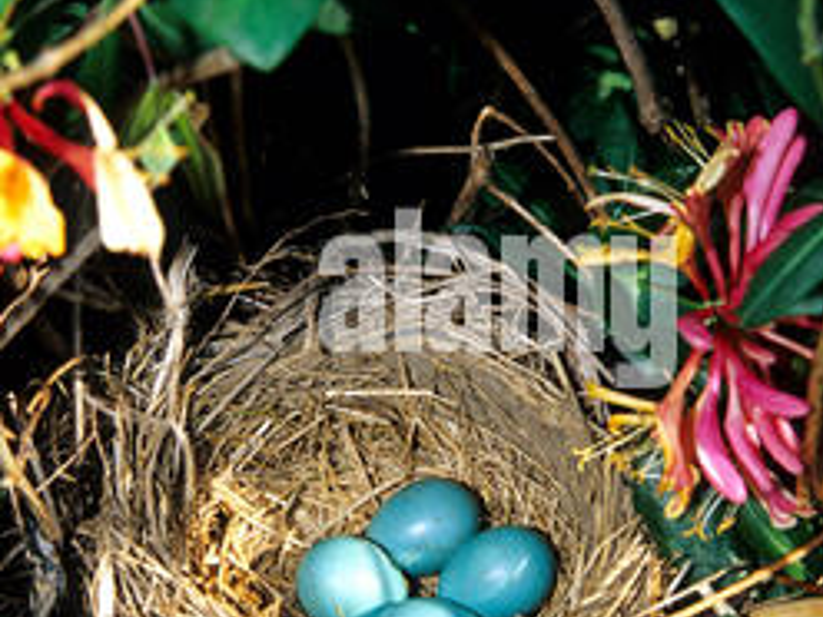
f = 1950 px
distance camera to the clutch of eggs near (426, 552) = 479 millimetres
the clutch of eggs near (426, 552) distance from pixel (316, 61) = 140 millimetres
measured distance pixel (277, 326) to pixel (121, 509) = 64 millimetres
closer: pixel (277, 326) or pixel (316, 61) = pixel (316, 61)
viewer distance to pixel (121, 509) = 411 millimetres
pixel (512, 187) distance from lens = 425 millimetres
